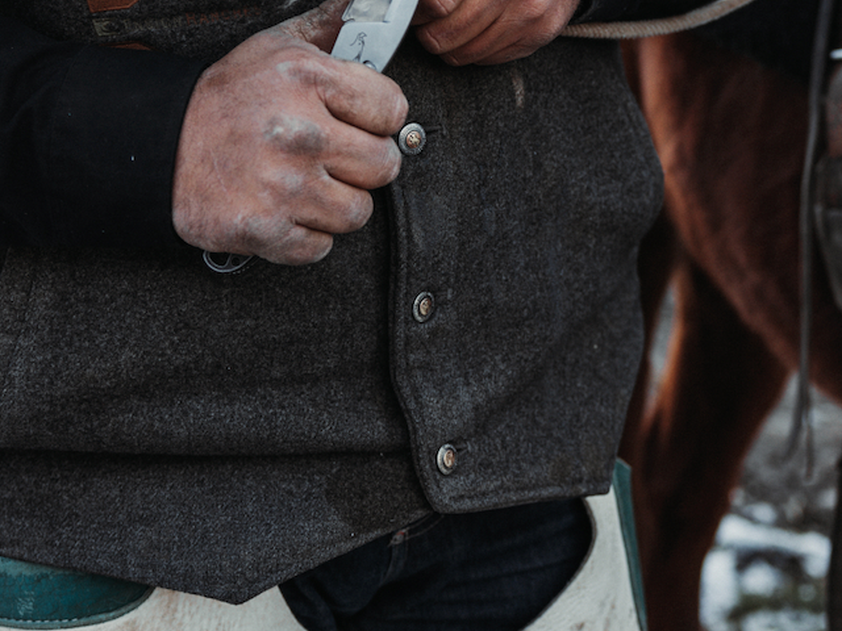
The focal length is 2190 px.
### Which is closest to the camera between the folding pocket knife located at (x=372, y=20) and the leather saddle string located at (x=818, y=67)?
the folding pocket knife

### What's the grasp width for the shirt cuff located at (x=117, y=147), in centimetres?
roughly 6.4cm

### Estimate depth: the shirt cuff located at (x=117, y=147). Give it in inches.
roughly 43.6in

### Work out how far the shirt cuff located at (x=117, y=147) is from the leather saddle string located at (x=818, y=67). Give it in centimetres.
roughly 77.7cm

